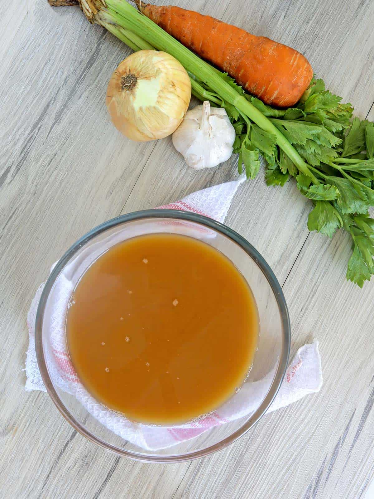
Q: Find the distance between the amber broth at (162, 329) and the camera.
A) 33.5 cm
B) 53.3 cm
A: B
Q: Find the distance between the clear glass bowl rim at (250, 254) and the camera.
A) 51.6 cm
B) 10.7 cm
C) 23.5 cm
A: A
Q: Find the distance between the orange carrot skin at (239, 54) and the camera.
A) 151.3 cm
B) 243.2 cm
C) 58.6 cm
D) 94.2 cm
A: C
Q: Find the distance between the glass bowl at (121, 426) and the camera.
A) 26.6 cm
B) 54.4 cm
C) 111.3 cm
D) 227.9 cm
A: B
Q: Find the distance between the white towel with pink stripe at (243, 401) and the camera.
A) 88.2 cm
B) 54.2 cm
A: B
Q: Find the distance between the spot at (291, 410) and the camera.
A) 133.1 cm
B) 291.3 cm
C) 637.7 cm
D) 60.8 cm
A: D
